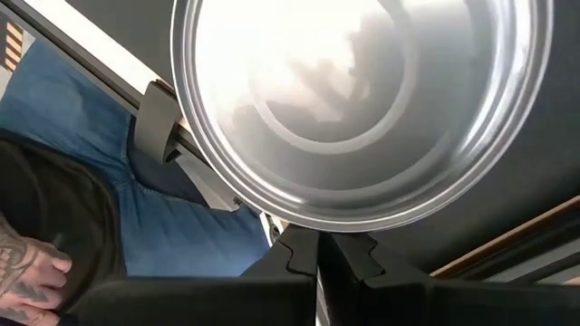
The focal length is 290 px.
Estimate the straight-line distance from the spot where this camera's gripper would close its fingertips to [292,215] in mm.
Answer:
21

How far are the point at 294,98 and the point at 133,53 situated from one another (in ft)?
0.446

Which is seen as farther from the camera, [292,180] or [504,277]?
[504,277]

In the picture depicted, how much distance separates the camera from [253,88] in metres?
0.099

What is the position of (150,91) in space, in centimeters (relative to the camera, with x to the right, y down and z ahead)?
(-8.9, -4.7, 18.6)

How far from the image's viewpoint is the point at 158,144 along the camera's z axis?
0.198m

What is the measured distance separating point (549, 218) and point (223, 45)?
167mm

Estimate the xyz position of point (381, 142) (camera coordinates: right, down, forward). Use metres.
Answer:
(0.030, -0.007, 0.099)

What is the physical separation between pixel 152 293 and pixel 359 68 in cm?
8.7

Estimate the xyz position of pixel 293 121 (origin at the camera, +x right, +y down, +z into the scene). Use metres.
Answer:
(0.001, -0.015, 0.102)

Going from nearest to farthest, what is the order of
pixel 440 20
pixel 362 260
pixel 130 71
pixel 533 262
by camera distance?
pixel 362 260, pixel 440 20, pixel 533 262, pixel 130 71

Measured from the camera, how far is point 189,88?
0.091 m

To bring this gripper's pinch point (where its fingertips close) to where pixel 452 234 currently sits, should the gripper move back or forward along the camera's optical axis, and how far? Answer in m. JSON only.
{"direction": "forward", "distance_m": 0.056}

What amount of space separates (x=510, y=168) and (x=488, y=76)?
3.06 inches

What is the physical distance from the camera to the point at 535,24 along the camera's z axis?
7.5 cm

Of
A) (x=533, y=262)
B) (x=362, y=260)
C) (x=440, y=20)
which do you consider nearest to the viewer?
(x=362, y=260)

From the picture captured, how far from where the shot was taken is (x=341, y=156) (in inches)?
3.95

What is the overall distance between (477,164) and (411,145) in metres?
0.019

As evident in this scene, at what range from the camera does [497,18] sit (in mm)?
80

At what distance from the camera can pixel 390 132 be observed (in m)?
0.099

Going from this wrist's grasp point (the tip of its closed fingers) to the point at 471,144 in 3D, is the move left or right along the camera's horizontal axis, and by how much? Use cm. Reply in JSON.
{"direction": "right", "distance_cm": 4.4}

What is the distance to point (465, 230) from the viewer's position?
0.530 ft

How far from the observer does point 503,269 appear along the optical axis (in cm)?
15.6

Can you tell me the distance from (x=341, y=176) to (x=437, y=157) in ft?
0.100

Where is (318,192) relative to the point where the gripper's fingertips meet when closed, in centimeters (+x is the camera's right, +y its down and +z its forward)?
(-0.2, -0.9, -1.3)

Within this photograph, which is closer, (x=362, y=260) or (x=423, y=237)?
(x=362, y=260)

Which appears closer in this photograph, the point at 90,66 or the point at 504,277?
the point at 504,277
